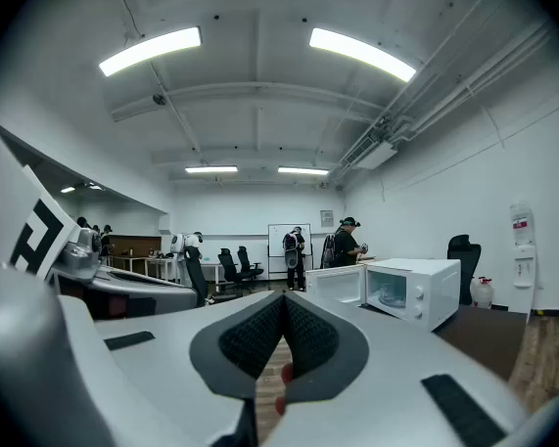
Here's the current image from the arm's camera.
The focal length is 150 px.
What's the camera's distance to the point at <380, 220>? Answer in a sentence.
The point at <380, 220> has a depth from the camera of 127.8 in.

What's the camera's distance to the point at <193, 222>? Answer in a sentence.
The point at <193, 222> has a depth from the camera of 168.3 in.

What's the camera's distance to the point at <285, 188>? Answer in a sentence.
The point at <285, 188> has a depth from the camera of 187.1 in.

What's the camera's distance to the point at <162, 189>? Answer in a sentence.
The point at <162, 189> has a depth from the camera of 143.5 in.

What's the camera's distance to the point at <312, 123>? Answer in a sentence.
The point at <312, 123> has a depth from the camera of 104.7 in.

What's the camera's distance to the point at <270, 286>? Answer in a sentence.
The point at <270, 286> has a depth from the camera of 147.6 in.

